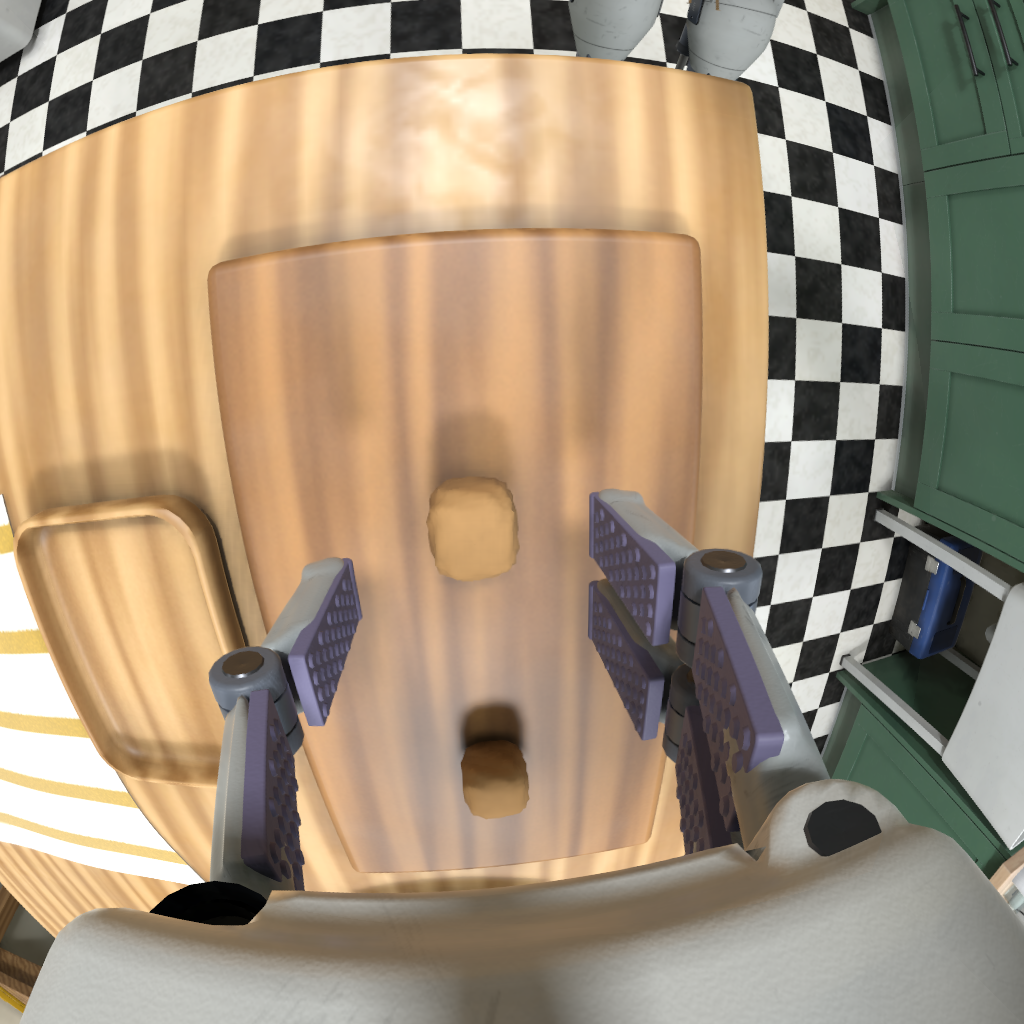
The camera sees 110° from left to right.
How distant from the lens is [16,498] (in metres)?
0.18

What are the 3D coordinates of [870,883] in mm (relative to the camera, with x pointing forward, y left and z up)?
(27, -28, -29)

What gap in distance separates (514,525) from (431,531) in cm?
2.6

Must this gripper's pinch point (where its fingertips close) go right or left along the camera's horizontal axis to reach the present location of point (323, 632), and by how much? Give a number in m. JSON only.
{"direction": "left", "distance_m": 0.031}

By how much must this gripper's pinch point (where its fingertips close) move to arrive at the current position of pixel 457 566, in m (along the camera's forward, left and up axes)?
(0.036, 0.008, 0.006)

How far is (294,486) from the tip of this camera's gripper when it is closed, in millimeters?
92

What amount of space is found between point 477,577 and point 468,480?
32 mm

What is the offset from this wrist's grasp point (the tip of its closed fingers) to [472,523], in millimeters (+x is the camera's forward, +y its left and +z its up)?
(32, 3, 20)

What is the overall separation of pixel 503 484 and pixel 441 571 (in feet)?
0.12

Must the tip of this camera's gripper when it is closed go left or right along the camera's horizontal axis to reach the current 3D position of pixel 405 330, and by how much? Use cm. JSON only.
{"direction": "left", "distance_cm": 2.7}

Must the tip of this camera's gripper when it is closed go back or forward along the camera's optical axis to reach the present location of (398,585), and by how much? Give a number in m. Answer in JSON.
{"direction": "forward", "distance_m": 0.068}

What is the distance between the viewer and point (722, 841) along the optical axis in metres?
0.06

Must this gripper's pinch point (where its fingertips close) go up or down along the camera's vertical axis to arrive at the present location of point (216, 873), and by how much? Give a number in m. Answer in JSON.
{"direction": "down", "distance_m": 0.023}

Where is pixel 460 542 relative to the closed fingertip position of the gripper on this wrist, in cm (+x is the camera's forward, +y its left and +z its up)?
(3.3, 0.7, 1.4)

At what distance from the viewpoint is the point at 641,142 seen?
0.547ft

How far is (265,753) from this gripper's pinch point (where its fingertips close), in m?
0.07

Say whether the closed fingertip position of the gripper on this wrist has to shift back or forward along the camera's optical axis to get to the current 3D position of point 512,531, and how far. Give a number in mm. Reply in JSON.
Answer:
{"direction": "forward", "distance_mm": 37}

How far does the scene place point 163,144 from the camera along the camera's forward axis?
143mm

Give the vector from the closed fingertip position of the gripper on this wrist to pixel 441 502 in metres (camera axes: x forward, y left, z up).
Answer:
(0.034, 0.013, 0.026)

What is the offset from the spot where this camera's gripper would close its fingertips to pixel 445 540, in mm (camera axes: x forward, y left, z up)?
(34, 11, 14)
